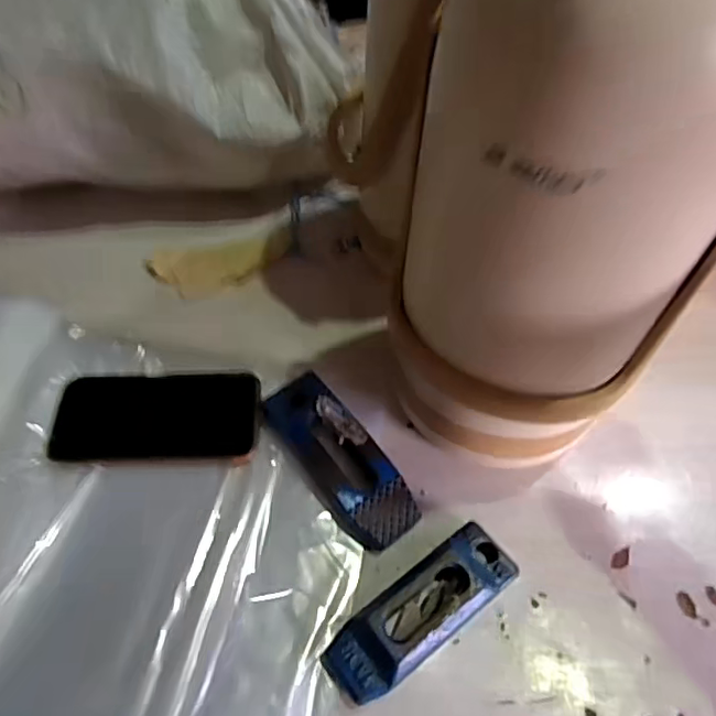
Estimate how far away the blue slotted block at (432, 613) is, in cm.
39.1
